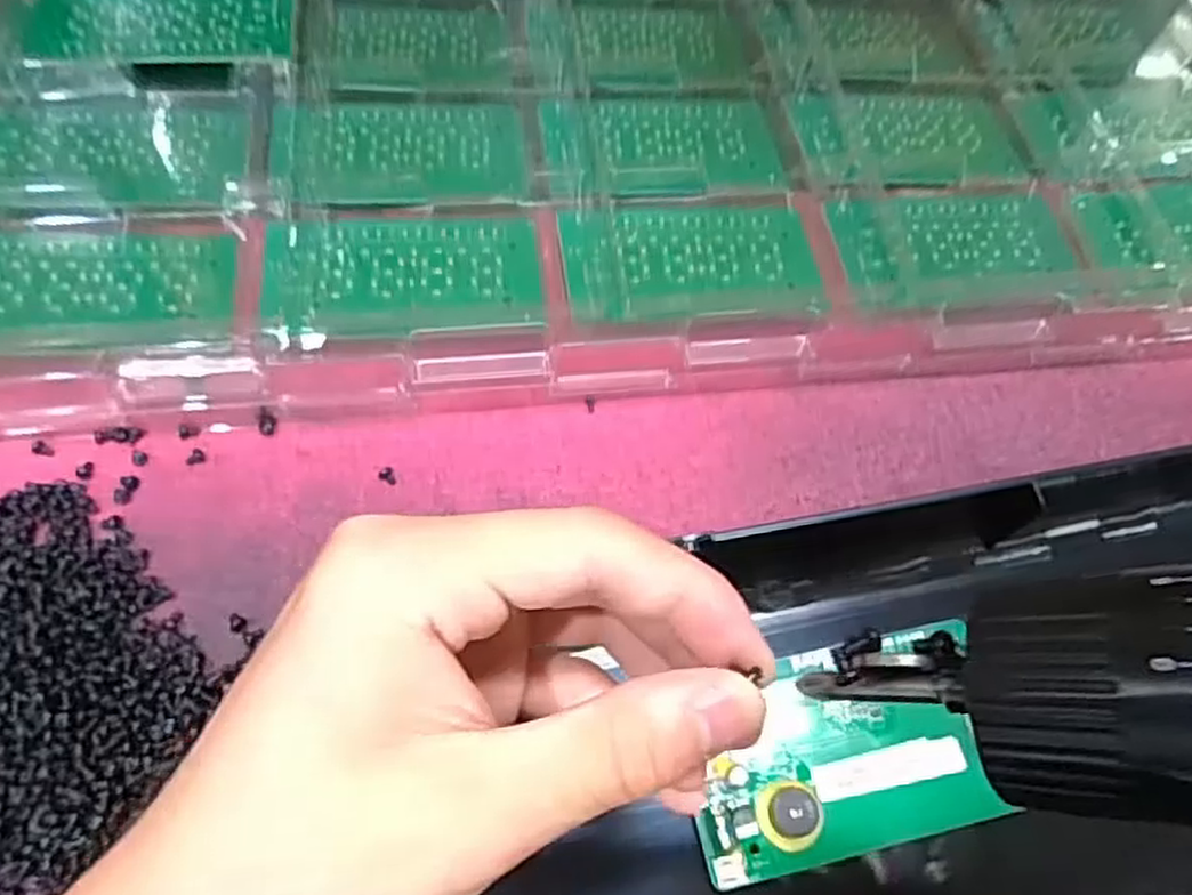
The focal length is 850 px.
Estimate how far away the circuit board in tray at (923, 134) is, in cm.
39.7
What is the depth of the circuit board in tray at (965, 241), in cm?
36.8
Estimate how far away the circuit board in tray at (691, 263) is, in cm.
35.2
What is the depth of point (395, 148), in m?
0.363
